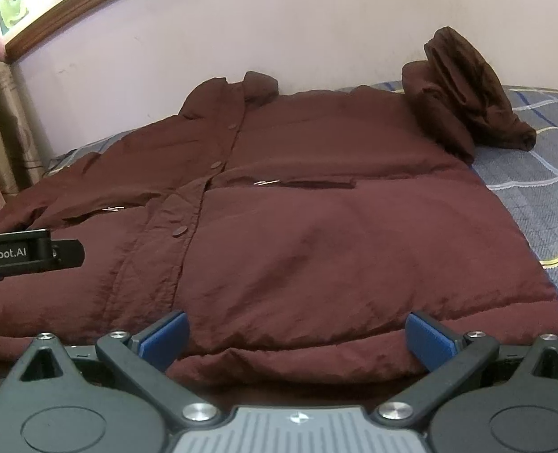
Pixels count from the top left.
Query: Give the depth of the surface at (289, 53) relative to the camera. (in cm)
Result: 58
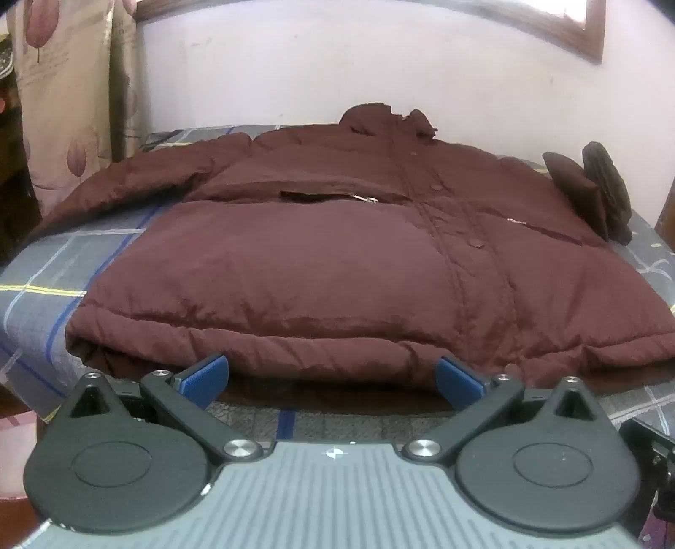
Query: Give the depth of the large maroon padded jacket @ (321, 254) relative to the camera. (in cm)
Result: 20
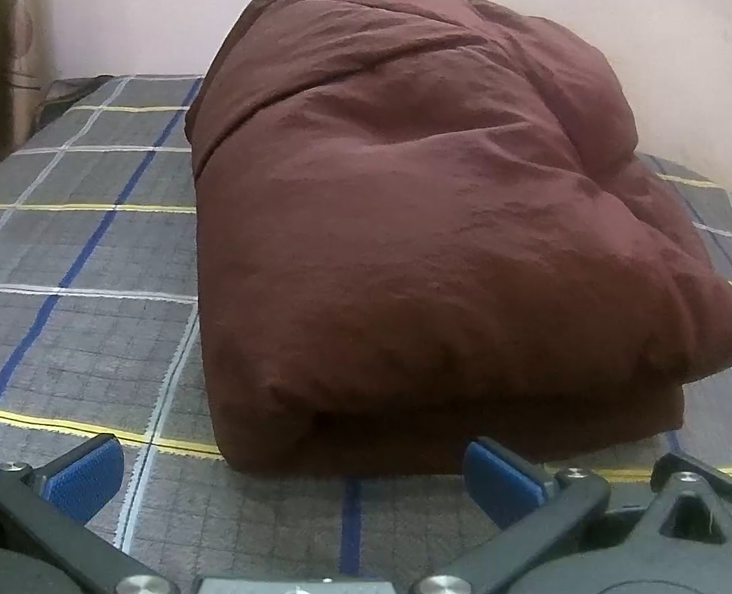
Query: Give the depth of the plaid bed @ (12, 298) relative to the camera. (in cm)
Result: 29
